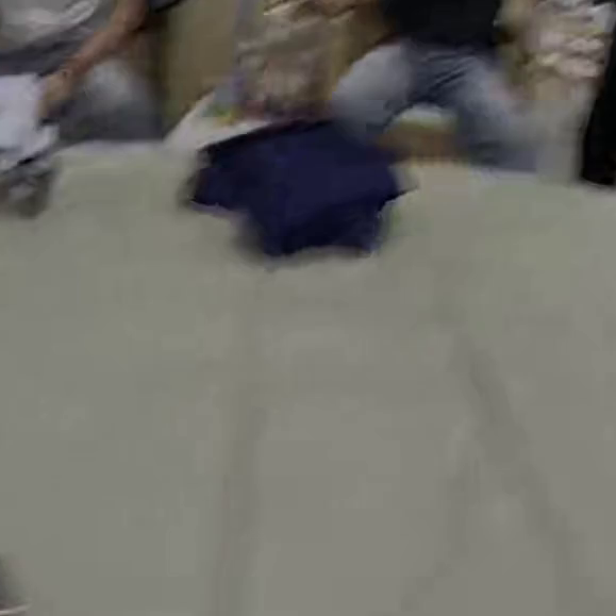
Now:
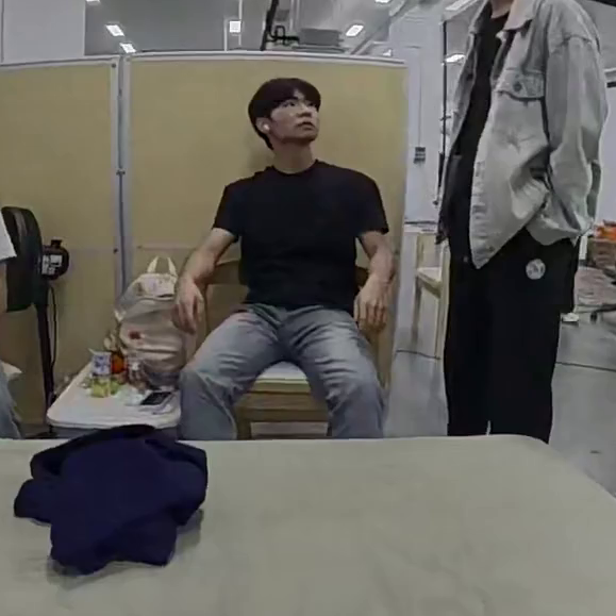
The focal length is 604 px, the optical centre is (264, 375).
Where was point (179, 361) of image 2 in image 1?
[314, 91]
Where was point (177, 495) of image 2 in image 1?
[370, 187]
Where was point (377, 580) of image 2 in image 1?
[580, 296]
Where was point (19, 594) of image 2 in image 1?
[202, 281]
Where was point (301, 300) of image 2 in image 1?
[449, 42]
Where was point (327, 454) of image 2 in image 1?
[504, 180]
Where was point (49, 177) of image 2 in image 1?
out of view
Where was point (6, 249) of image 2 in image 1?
out of view
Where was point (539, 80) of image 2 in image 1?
out of view
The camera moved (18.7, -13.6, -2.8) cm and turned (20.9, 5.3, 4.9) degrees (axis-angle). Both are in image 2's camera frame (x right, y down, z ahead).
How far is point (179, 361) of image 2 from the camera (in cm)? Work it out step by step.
Same point in image 1: (314, 91)
Lens distortion: too large to triangulate
Depth by eye ≈ 188.6 cm
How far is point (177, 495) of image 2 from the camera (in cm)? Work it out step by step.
Same point in image 1: (370, 187)
Lens distortion: too large to triangulate
Depth by eye ≈ 83.3 cm
